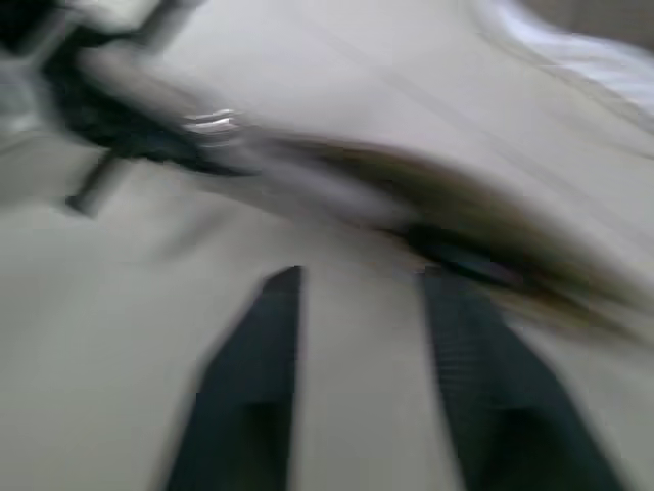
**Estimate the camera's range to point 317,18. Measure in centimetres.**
40.3 centimetres

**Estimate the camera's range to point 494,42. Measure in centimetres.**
37.6 centimetres

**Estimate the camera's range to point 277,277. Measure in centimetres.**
9.0 centimetres

